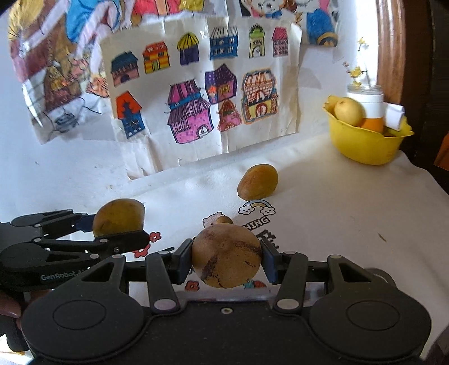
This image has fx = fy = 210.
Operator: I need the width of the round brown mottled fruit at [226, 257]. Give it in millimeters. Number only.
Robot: 41
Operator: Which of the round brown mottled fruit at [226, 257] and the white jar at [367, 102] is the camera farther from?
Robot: white jar
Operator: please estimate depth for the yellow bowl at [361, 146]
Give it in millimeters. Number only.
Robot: 340
